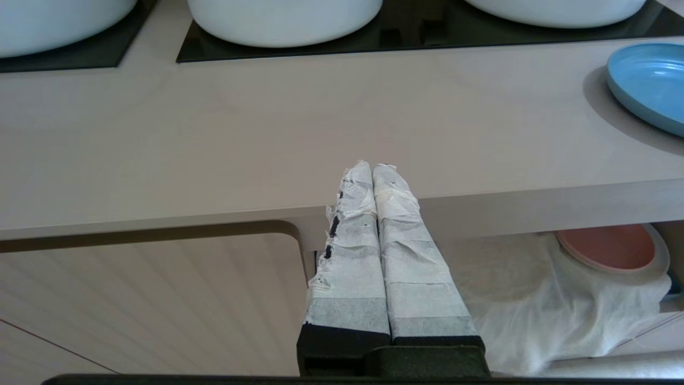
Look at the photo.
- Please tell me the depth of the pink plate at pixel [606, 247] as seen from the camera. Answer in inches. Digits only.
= 30.7
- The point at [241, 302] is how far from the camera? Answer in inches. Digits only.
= 18.0
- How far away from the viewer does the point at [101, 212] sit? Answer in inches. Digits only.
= 13.1
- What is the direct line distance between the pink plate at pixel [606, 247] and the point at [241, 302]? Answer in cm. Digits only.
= 79.5
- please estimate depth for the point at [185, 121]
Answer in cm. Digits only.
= 41.3
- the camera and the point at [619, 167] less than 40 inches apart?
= yes
